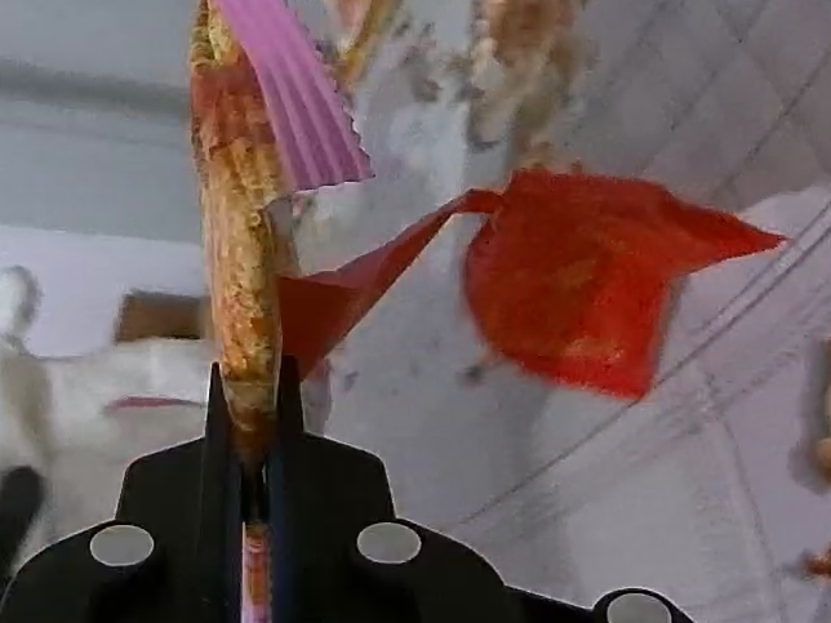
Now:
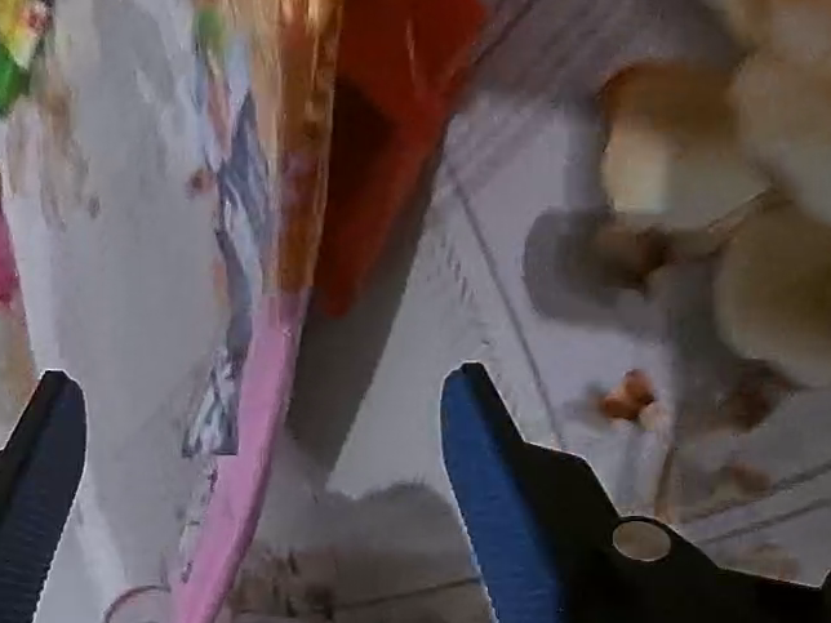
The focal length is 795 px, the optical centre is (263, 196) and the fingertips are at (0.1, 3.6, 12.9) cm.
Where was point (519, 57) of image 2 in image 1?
[773, 313]
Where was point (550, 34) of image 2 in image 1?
[798, 298]
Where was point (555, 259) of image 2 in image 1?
[786, 460]
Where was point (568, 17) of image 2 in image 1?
[812, 288]
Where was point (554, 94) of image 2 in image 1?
[797, 342]
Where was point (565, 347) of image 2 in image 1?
[788, 524]
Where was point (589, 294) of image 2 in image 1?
[808, 486]
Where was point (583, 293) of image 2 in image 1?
[805, 485]
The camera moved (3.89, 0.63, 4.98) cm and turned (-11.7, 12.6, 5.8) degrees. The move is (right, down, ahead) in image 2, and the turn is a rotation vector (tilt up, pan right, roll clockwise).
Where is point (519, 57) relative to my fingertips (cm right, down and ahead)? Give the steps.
In image 1: (773, 313)
Lens distortion: too large to triangulate
Depth by eye ≈ 13.0 cm
Right of the camera ≈ 4.4 cm
Down from the camera ≈ -2.4 cm
Offset = (right, down, depth) − fingertips = (4.4, -2.4, 13.0) − (0.1, 3.6, 12.9) = (4.3, -6.0, 0.1) cm
Between the fingers? no
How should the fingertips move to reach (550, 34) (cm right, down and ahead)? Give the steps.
In image 1: (798, 298)
Lens distortion: too large to triangulate
Depth by eye ≈ 12.3 cm
Right of the camera ≈ 4.7 cm
Down from the camera ≈ -2.7 cm
Offset = (right, down, depth) − fingertips = (4.7, -2.7, 12.3) − (0.1, 3.6, 12.9) = (4.6, -6.3, -0.6) cm
Between the fingers? no
